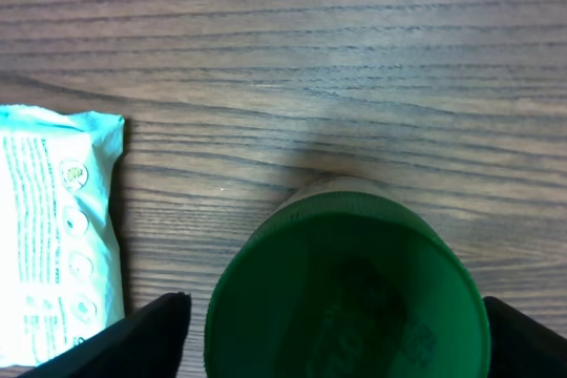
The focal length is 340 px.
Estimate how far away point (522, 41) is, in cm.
14.8
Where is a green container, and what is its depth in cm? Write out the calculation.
Position in the image: (347, 300)
Endpoints: (222, 277), (469, 277)
Size in the image = 469 - 222 = 247 px
Physical size ~ 5.1 cm
Distance = focal length * physical size / size in the image = 340 * 5.1 / 247 = 7.0 cm
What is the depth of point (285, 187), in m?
0.157
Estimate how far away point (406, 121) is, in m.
0.153
